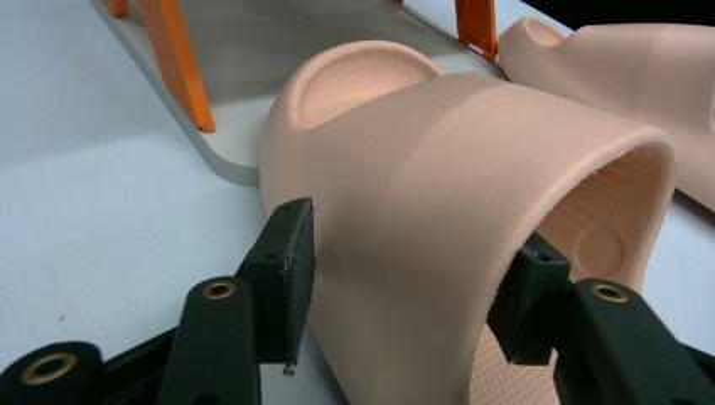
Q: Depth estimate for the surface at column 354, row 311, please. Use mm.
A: The surface at column 354, row 311 lies at roughly 84 millimetres from the camera.
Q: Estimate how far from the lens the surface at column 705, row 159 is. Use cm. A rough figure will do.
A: The distance between the lens and the surface at column 705, row 159 is 22 centimetres.
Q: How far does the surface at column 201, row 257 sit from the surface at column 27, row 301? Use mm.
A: The 3D distance between the surface at column 27, row 301 and the surface at column 201, row 257 comes to 50 millimetres.
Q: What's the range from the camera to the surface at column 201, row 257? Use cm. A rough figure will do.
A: From the lens, the surface at column 201, row 257 is about 13 centimetres away.
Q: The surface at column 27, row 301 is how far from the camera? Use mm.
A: The surface at column 27, row 301 is at a depth of 111 millimetres.
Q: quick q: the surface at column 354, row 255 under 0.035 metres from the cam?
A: Nope.
